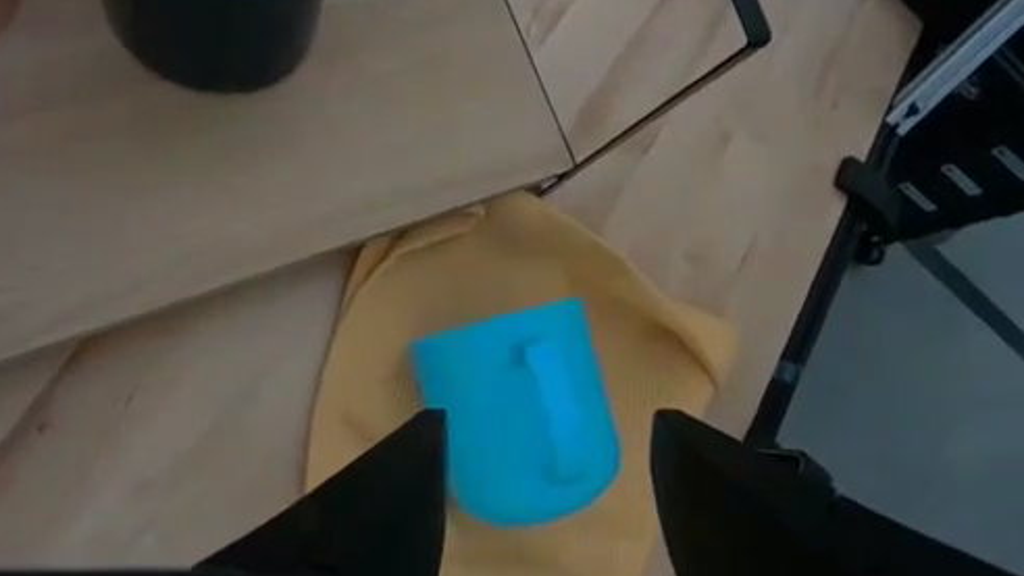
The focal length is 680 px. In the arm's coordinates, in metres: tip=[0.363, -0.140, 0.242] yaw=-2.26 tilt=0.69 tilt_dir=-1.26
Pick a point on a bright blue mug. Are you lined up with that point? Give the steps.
Bright blue mug: at (523, 408)
Where the gripper would land if lowered straight down: (333, 464)
Offset right in the image ~ 0.070 m
Offset up in the image ~ 0.022 m
Image right, in the arm's axes = (cos(yaw), sin(yaw)) = (cos(-2.26), sin(-2.26)) = (-0.636, -0.772)
Image up, in the arm's axes = (-sin(yaw), cos(yaw)) = (0.772, -0.636)
Move = offset right * image right + offset up * image up = 0.070 * (-0.636, -0.772) + 0.022 * (0.772, -0.636) = (-0.028, -0.068) m
New position = tip + move = (0.363, -0.140) + (-0.028, -0.068) = (0.335, -0.208) m
Length of the move = sqrt((-0.028)**2 + (-0.068)**2) = 0.074 m
Lined up (within 0.02 m)? 0.074 >= 0.02, so no
